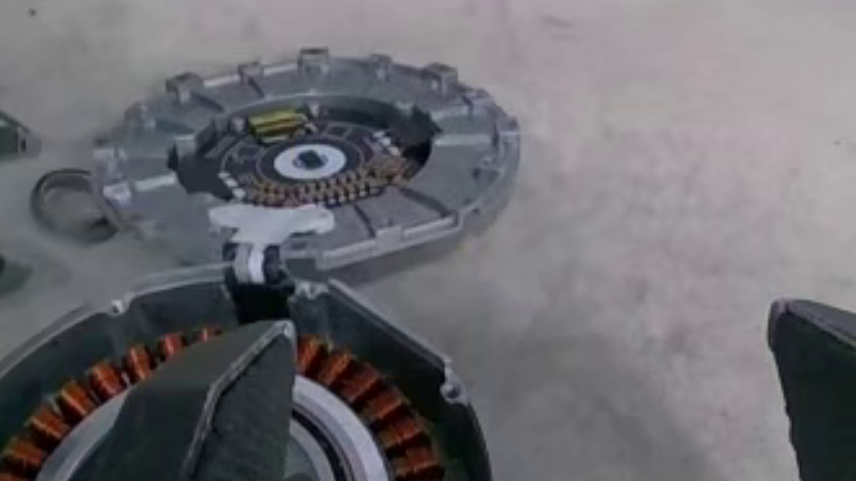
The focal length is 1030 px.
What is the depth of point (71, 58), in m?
0.269
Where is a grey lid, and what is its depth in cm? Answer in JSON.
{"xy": [378, 140], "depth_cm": 23.3}
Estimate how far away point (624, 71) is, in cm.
26.0
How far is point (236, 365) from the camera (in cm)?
8.7
